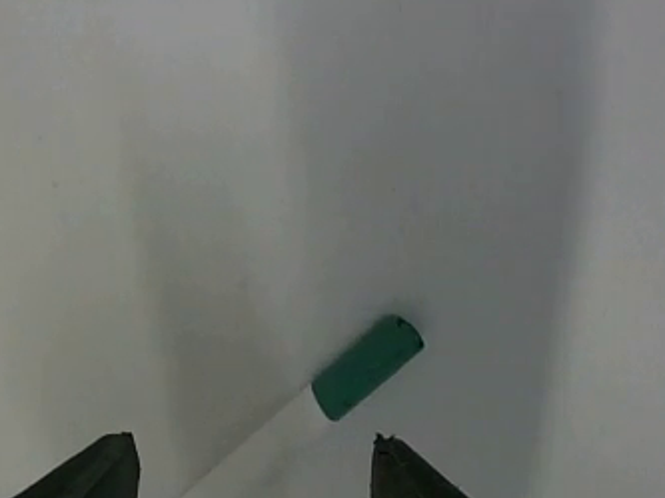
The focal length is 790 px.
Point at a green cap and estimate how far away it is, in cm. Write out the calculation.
Location: (376, 357)
Edge pixels: (320, 405), (410, 326)
Size in pixels = sqrt((410 - 320)**2 + (405 - 326)**2) = 120 px
Physical size ~ 3.1 cm
Distance from the camera = focal length * physical size / size in pixels = 790 * 3.1 / 120 = 20.4 cm
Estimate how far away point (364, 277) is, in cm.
19.3
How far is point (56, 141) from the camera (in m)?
0.18
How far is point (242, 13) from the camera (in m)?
0.16
